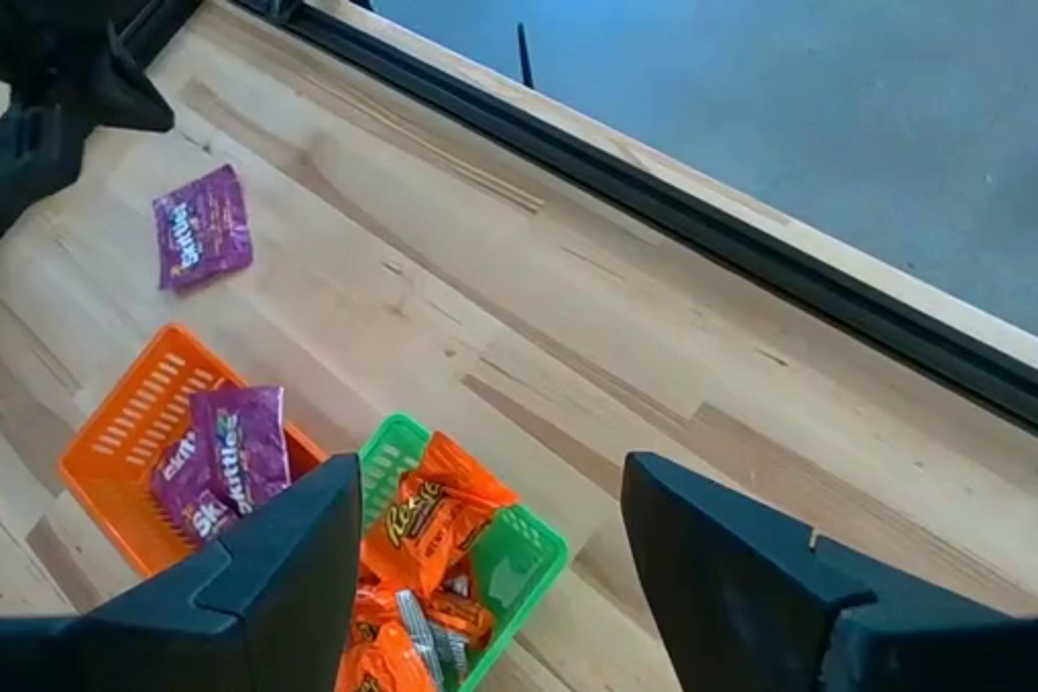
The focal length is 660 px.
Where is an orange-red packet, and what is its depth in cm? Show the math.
Location: (432, 526)
Edges: (380, 575), (480, 462)
Apparent size = √((480 − 380)² + (575 − 462)²) = 151 px
Real size ≈ 7.5 cm
Distance = focal length × real size / apparent size = 660 × 7.5 / 151 = 32.8 cm
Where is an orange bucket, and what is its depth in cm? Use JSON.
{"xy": [125, 438], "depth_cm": 41.4}
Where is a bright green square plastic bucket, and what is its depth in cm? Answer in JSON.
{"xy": [522, 550], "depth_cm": 33.3}
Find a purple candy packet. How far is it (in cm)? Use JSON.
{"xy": [206, 247], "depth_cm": 47.9}
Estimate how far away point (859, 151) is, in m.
1.24
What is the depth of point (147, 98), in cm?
39.3
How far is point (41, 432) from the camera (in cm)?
47.3
